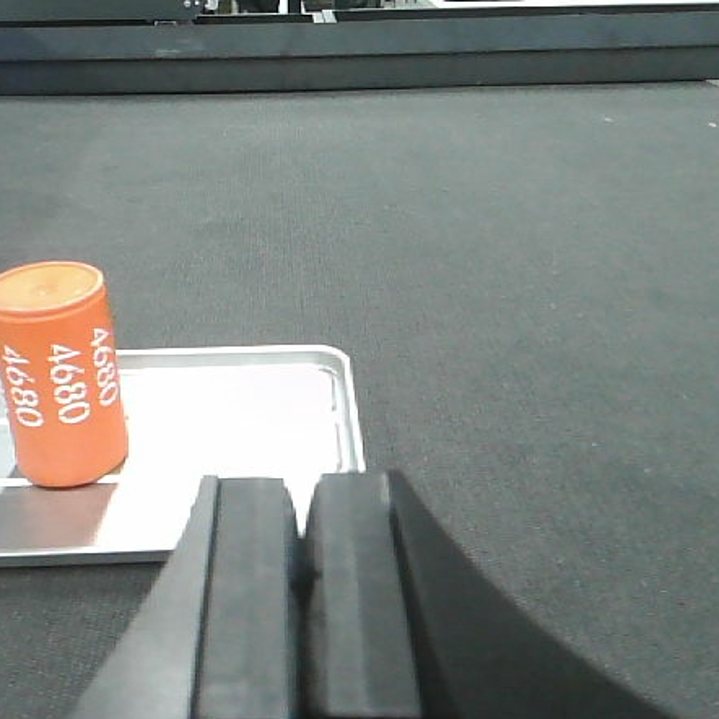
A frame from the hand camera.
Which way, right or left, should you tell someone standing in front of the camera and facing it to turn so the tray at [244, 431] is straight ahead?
right
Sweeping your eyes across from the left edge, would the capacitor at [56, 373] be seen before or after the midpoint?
before
